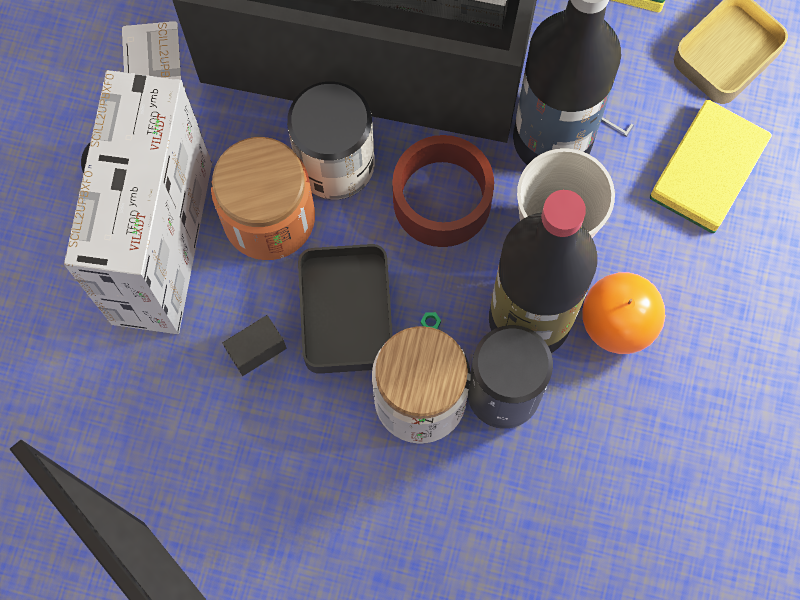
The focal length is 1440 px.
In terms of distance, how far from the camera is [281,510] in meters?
1.269

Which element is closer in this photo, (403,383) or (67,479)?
(67,479)

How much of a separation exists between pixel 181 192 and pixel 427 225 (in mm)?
220

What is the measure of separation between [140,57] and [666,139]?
0.510 m

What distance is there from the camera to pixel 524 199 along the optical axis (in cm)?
127.3

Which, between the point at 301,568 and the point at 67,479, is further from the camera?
the point at 301,568

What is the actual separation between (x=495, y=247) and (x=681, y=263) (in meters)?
0.172

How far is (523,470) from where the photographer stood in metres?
1.278

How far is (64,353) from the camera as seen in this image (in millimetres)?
1309

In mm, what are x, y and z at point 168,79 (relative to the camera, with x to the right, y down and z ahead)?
(-189, -180, 1174)

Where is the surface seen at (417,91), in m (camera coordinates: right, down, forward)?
(0.016, -0.187, 1.291)

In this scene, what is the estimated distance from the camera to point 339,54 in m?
1.251

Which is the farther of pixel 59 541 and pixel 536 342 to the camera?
pixel 59 541

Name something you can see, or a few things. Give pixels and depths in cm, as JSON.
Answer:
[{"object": "box", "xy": [140, 203], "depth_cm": 114.5}, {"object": "can", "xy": [509, 376], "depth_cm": 117.6}]

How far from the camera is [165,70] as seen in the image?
4.535 feet

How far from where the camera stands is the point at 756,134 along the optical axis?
1.336 metres

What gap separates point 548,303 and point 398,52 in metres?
0.261

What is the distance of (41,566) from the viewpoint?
1.257 m
